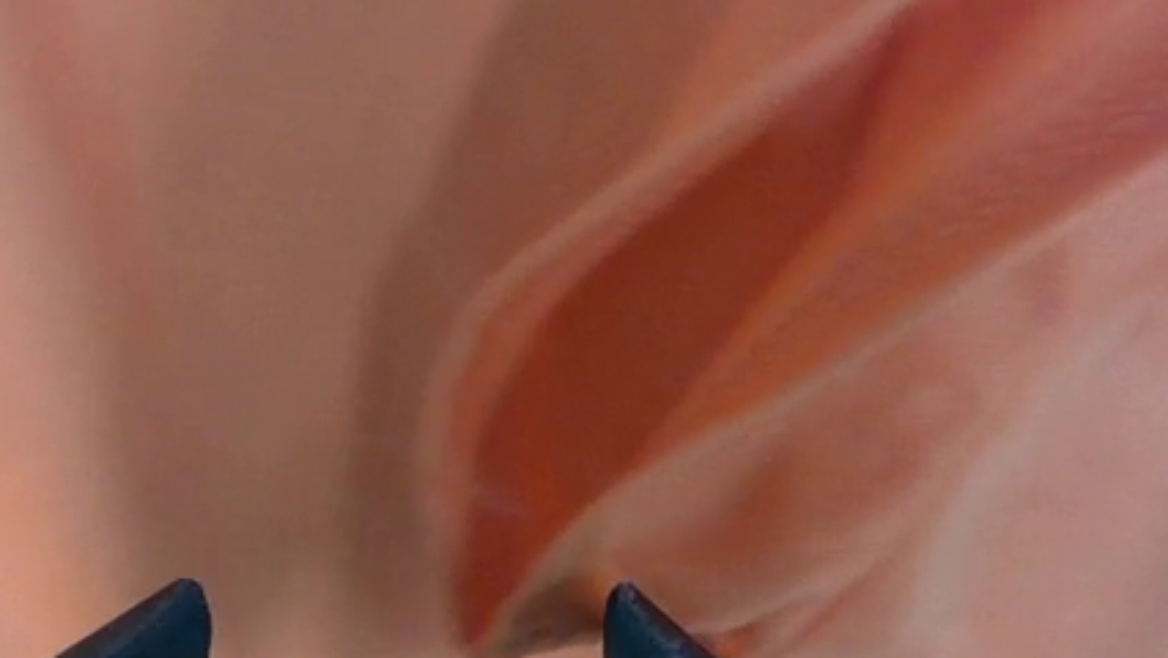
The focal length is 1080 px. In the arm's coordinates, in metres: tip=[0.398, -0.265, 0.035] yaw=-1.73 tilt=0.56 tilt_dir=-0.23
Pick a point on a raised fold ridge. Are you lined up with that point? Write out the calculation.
Raised fold ridge: at (566, 256)
Going straight down, the gripper lands at: (397, 549)
Error right in the picture: about 0.024 m
Error up in the picture: about 0.044 m
Picture right, in the arm's axes = (cos(yaw), sin(yaw)) = (cos(-1.73), sin(-1.73)) = (-0.159, -0.987)
Picture up, in the arm's axes = (-sin(yaw), cos(yaw)) = (0.987, -0.159)
Move = error right * picture right + error up * picture up = 0.024 * (-0.159, -0.987) + 0.044 * (0.987, -0.159) = (0.040, -0.031) m
Target = tip + move = (0.398, -0.265) + (0.040, -0.031) = (0.438, -0.296) m
Distance to move = sqrt(0.040^2 + (-0.031)^2) = 0.051 m
Lined up (within 0.02 m)? 0.051 >= 0.02, so no
